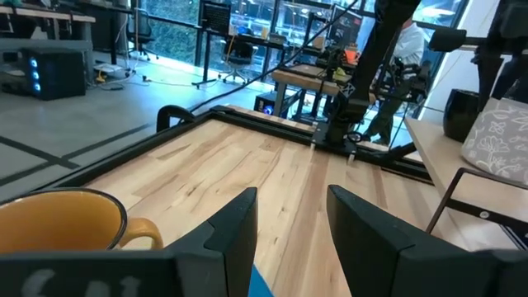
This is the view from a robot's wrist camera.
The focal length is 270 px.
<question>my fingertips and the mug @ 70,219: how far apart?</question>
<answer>Approximately 25.8 cm</answer>
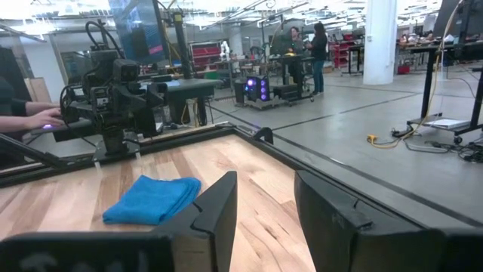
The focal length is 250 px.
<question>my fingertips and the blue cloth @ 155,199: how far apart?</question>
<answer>Approximately 40.4 cm</answer>
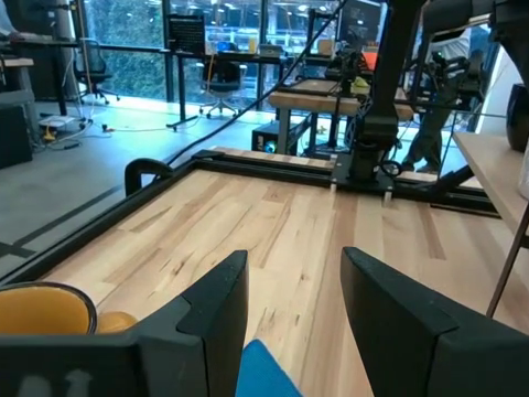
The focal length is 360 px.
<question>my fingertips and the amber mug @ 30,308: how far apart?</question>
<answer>Approximately 25.1 cm</answer>
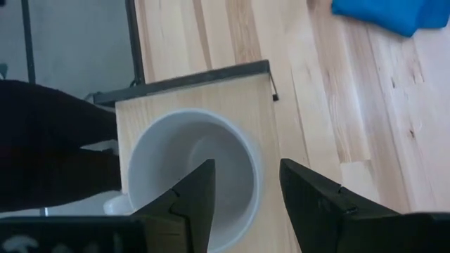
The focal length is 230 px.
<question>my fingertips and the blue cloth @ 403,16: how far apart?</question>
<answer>Approximately 36.2 cm</answer>
